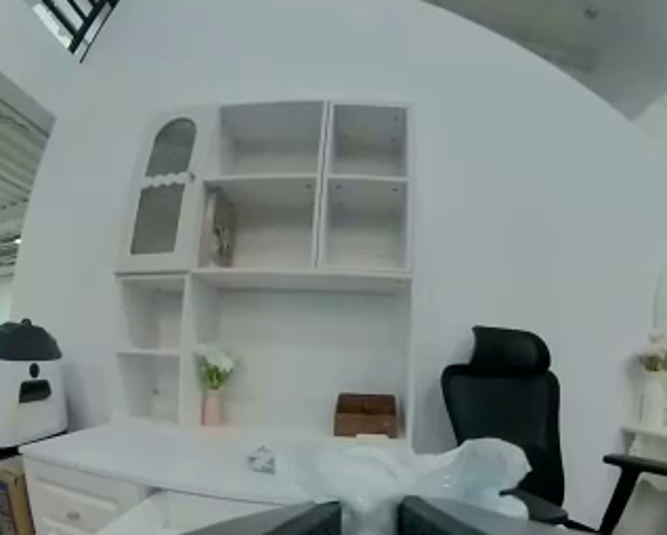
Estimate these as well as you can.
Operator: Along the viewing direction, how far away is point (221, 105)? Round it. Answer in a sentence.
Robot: The range from the camera to point (221, 105) is 112 centimetres.
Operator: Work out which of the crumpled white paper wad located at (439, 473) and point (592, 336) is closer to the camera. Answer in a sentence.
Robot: When the crumpled white paper wad located at (439, 473) and point (592, 336) are compared by distance to the camera, the closer is the crumpled white paper wad located at (439, 473).
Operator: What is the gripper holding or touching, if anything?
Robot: The gripper appears to be holding a crumpled, whitish, translucent piece of material that looks like a plastic bag or tissue.
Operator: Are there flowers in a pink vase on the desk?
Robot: Yes, there are.
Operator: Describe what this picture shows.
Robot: A gripper is in front of a white desk with an attached shelf unit against a white wall, with a black office chair to the right and a white machine with a dark top to the left.
